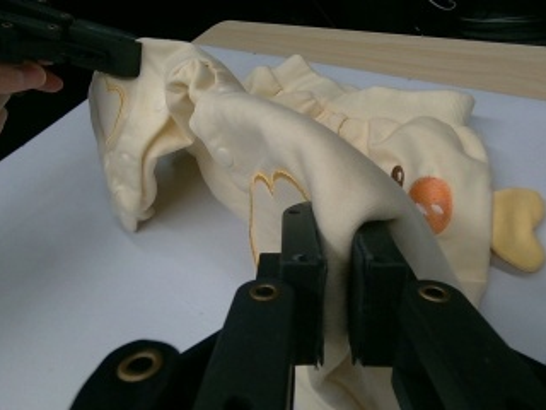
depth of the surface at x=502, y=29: 54.0 in
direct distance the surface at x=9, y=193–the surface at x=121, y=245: 8.5 in
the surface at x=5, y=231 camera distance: 14.6 in
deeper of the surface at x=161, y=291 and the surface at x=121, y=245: The surface at x=121, y=245
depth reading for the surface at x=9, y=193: 16.5 in
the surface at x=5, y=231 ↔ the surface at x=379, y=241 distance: 15.9 in
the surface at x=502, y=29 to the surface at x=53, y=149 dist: 62.4 in
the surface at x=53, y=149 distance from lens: 17.8 in
